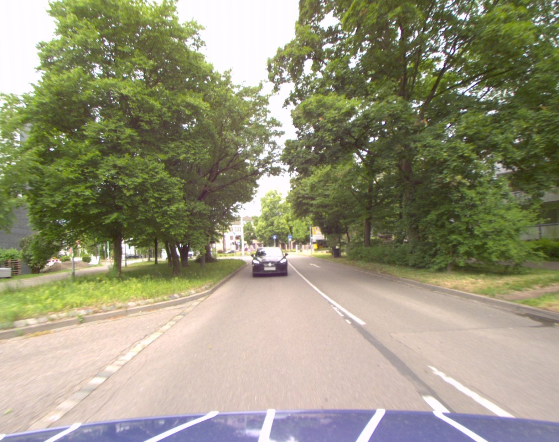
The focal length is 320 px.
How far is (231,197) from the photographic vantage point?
74.4ft

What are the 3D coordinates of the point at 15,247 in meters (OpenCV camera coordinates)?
(-22.47, 2.28, 26.93)

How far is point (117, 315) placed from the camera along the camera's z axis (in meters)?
7.02

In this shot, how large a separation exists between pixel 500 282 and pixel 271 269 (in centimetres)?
984

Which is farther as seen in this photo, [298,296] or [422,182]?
[422,182]

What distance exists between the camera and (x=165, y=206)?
1119cm

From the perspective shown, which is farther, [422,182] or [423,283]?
[422,182]

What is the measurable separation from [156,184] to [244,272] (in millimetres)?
10540

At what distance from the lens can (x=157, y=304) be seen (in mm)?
8125

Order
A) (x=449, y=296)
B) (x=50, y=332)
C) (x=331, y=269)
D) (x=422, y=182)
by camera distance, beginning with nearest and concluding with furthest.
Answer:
1. (x=50, y=332)
2. (x=449, y=296)
3. (x=422, y=182)
4. (x=331, y=269)

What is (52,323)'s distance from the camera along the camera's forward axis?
6.01 meters

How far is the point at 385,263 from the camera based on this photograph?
16962mm

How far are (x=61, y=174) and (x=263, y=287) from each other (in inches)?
307

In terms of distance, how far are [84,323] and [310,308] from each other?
5.23 meters

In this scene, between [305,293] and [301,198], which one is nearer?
[305,293]

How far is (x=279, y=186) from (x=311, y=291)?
61382 millimetres

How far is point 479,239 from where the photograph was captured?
32.9 ft

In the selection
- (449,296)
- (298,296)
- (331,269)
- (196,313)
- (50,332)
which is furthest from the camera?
(331,269)

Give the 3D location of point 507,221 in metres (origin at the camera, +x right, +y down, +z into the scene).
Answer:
(6.89, 0.06, 10.05)

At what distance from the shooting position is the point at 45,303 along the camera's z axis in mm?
6923

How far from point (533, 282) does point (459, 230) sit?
2538mm

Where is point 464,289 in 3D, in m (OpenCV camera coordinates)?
(5.50, 2.05, 9.68)

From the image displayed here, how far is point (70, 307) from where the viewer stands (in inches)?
261
